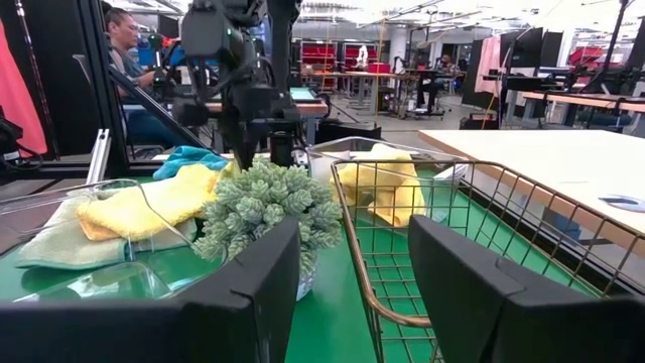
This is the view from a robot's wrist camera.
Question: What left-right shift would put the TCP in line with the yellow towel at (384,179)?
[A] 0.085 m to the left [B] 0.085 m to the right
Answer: [B]

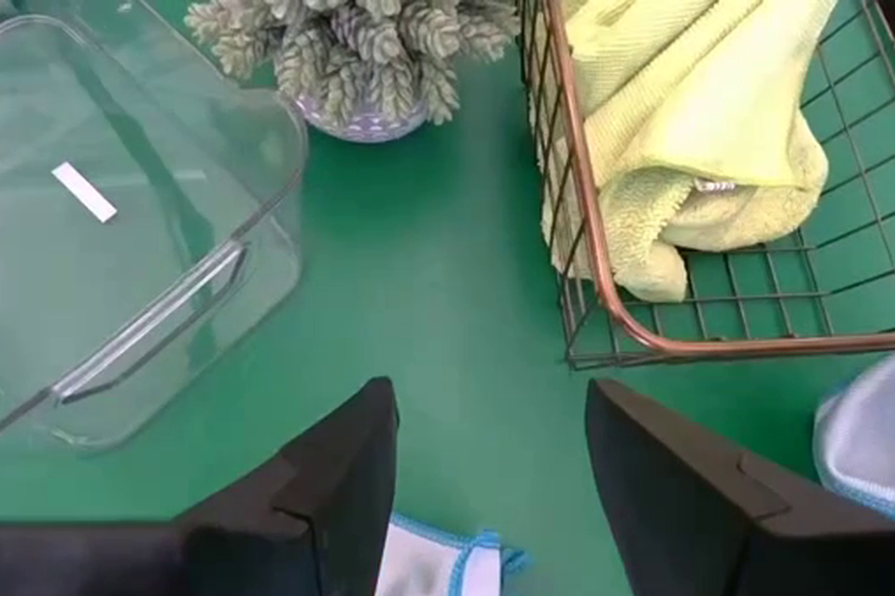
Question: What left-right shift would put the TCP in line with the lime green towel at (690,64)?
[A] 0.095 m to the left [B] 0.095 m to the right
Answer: [B]

